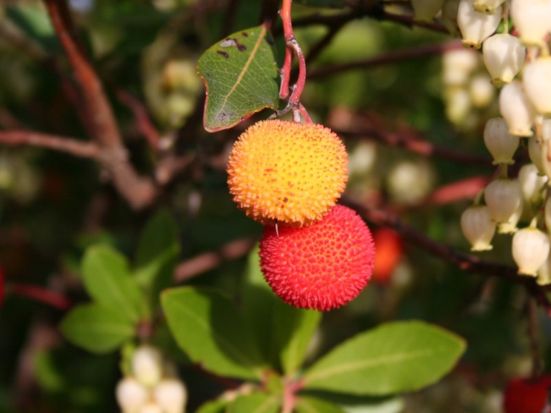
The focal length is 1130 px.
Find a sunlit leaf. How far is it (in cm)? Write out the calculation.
Location: (239, 77)
Opposite edges: (214, 130), (260, 25)
Apparent size = √((260 − 214)² + (130 − 25)²) = 115 px
Physical size ≈ 2.0 cm
Distance = focal length × physical size / apparent size = 1130 × 2.0 / 115 = 19.7 cm
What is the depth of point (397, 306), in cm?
35.7
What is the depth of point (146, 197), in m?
0.308
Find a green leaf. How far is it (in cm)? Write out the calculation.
Location: (387, 359)
Opposite edges: (301, 379), (463, 344)
Apparent size = √((463 − 301)² + (379 − 344)²) = 166 px
Physical size ≈ 3.7 cm
Distance = focal length × physical size / apparent size = 1130 × 3.7 / 166 = 25.2 cm
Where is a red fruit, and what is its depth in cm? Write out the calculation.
Location: (318, 260)
Opposite edges: (263, 273), (373, 245)
Apparent size = √((373 − 263)² + (273 − 245)²) = 114 px
Physical size ≈ 1.9 cm
Distance = focal length × physical size / apparent size = 1130 × 1.9 / 114 = 18.8 cm
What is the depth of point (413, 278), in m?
0.360
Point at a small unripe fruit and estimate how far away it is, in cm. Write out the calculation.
Location: (287, 172)
Opposite edges: (229, 174), (346, 169)
Apparent size = √((346 − 229)² + (174 − 169)²) = 117 px
Physical size ≈ 1.9 cm
Distance = focal length × physical size / apparent size = 1130 × 1.9 / 117 = 18.4 cm
